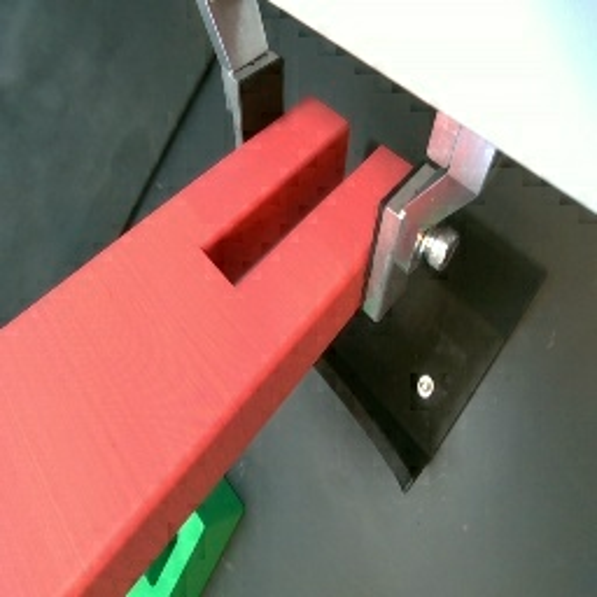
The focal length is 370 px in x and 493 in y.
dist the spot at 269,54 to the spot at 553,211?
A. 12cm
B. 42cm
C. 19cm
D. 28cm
C
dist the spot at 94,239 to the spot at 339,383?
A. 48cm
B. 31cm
B
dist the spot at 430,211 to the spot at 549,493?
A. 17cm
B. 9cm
A
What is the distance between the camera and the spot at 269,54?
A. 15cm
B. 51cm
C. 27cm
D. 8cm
A
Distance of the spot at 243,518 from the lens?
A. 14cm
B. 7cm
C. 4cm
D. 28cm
D
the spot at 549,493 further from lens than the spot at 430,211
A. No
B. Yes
B
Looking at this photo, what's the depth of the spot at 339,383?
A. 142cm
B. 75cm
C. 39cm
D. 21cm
D
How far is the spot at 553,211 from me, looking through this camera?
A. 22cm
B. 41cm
A
